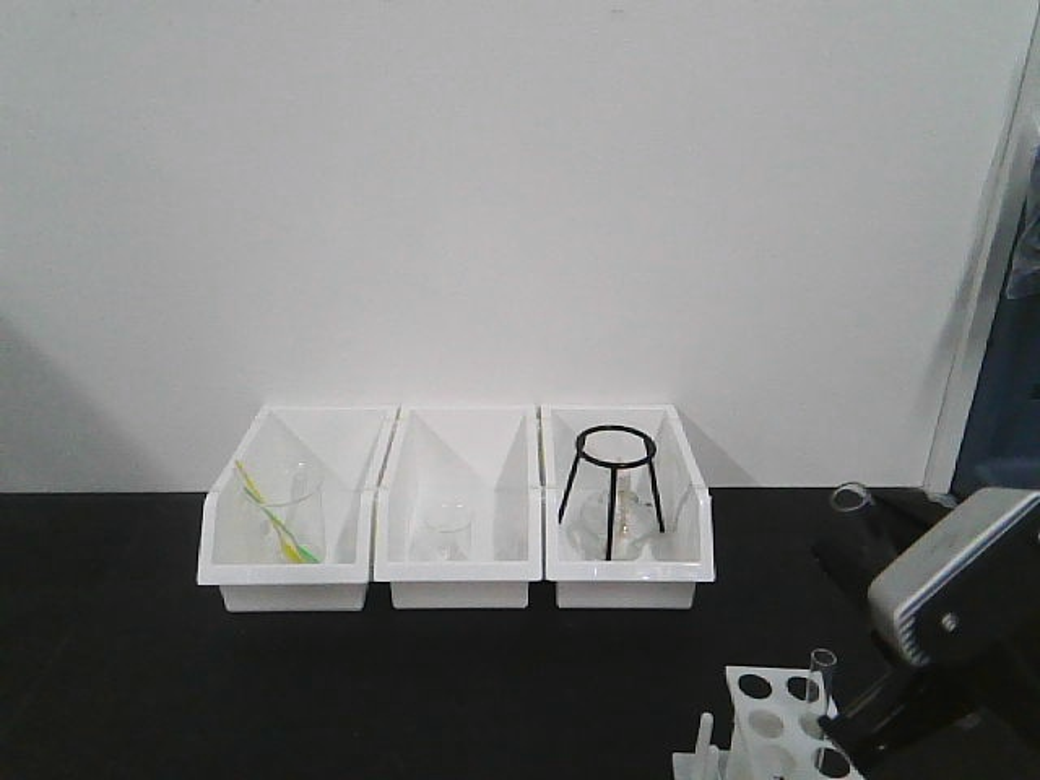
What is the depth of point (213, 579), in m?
0.73
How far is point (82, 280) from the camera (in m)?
0.85
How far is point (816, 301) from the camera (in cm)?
87.5
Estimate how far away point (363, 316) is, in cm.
86.9
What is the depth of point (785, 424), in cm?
93.4
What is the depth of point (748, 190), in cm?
82.4
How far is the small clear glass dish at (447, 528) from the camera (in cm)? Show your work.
Physical size ≈ 5.0 cm
Edges: (424, 528), (470, 528)
Size in the image = 470 − 424 = 46 px
Focal length ≈ 800 px
Distance = focal length × physical size ÷ size in the image = 800 × 5.0 ÷ 46 = 87.0 cm
